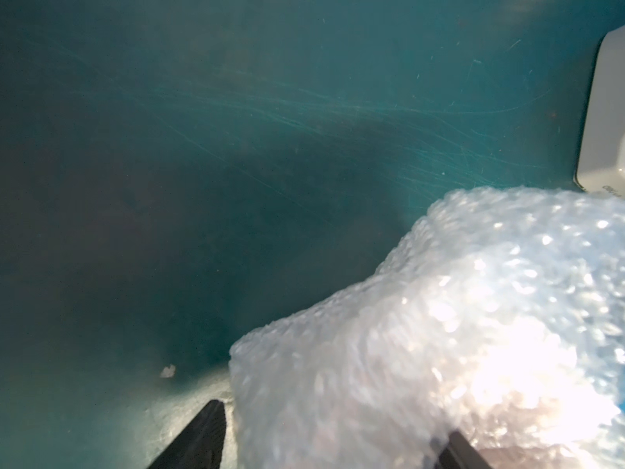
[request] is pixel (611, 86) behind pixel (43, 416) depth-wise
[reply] Yes
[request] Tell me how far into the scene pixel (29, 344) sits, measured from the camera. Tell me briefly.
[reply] 10.5 centimetres or so.
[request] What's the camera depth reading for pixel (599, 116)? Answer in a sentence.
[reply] I'd say 17.9 centimetres.
